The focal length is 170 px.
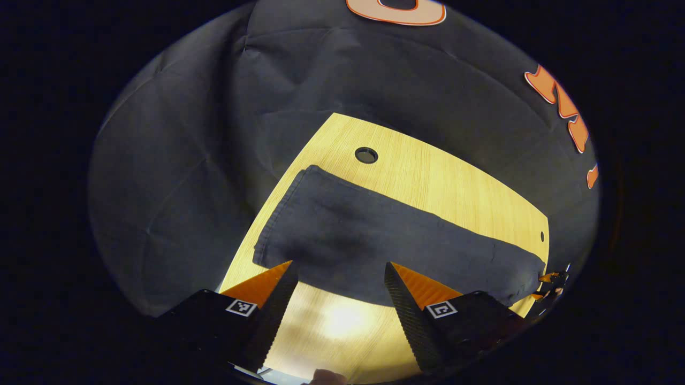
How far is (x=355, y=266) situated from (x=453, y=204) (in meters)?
0.209

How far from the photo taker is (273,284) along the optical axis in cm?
9.0

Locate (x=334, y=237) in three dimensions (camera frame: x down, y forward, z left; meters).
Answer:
(0.062, 0.218, 0.009)

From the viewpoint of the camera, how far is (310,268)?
0.194m

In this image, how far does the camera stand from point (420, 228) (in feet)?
0.775

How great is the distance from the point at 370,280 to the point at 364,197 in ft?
0.443

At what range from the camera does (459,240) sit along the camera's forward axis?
0.230 m

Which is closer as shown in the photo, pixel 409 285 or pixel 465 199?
pixel 409 285

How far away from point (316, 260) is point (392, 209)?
0.451 feet

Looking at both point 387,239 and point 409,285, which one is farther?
point 387,239

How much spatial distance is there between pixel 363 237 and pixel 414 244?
78 millimetres

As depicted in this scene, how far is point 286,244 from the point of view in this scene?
8.06 inches

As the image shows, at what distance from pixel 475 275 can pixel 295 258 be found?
300 mm

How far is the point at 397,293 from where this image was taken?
97 millimetres

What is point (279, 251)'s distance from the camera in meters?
0.199

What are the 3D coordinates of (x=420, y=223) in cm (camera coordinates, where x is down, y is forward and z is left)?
(4.9, 24.0, -12.0)

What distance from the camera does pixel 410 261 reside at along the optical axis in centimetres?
21.0

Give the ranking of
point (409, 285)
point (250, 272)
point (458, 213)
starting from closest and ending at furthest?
point (409, 285) → point (250, 272) → point (458, 213)

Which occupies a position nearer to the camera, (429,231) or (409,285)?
(409,285)

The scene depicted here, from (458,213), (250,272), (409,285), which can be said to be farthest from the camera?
(458,213)

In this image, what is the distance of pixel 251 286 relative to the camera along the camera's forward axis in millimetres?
84

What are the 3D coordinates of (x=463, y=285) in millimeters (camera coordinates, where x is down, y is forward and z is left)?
(167, 189, -198)

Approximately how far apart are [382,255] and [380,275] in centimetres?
3.2
